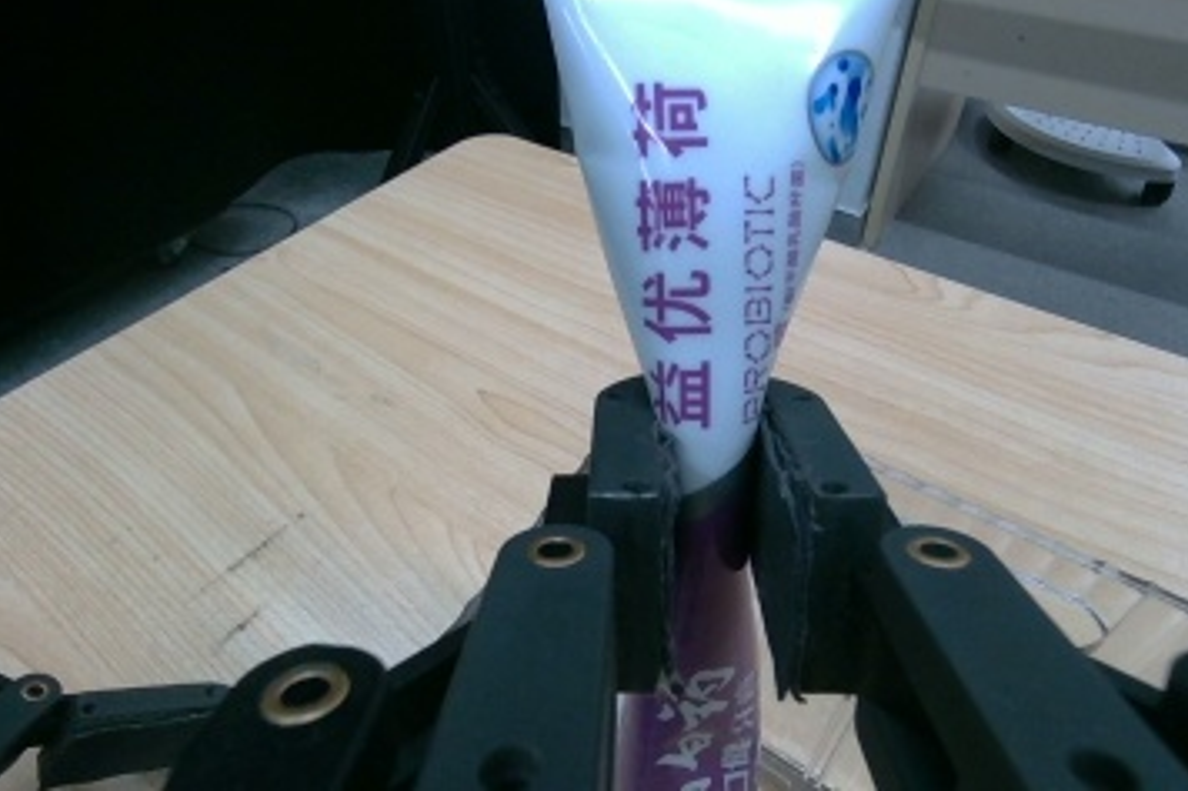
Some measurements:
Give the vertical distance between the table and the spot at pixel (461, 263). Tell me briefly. Its height is 0.0 cm.
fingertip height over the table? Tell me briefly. The tips are 12.6 cm up.
